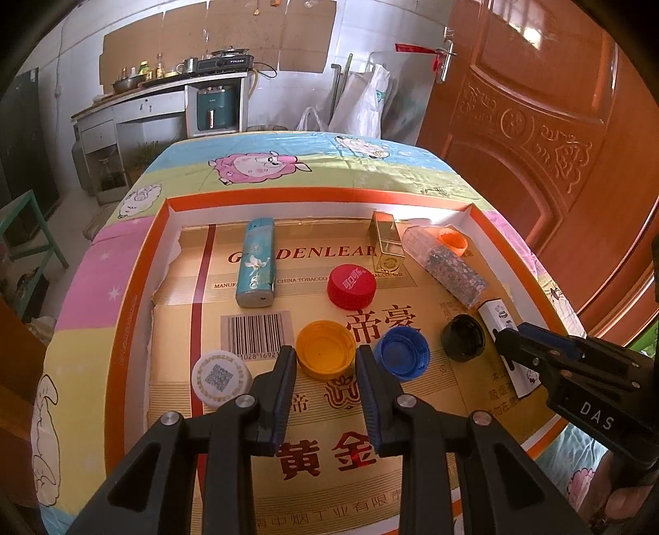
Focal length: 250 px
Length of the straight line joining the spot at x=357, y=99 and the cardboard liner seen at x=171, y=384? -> 1.367 m.
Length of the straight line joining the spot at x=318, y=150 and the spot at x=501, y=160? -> 0.529 m.
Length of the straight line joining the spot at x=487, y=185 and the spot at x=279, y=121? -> 1.582 m.
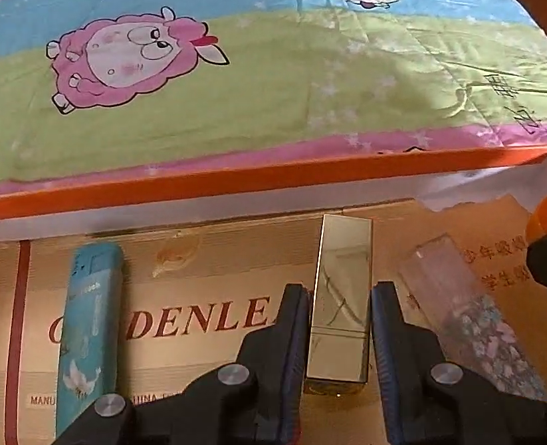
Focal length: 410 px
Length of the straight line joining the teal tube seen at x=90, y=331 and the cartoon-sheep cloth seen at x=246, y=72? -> 0.166 m.
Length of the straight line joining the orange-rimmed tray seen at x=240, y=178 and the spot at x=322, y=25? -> 0.164 m.
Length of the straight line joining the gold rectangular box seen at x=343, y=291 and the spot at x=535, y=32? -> 0.341 m.
